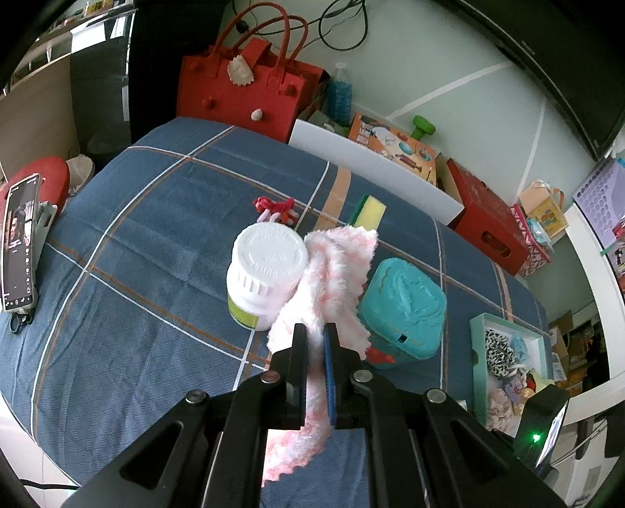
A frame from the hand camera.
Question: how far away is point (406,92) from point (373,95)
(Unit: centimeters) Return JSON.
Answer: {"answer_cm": 10}

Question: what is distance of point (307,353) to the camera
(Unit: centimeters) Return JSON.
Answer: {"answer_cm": 10}

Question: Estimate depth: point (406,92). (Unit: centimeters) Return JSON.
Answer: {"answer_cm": 52}

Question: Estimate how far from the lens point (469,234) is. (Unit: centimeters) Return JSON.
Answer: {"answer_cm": 53}

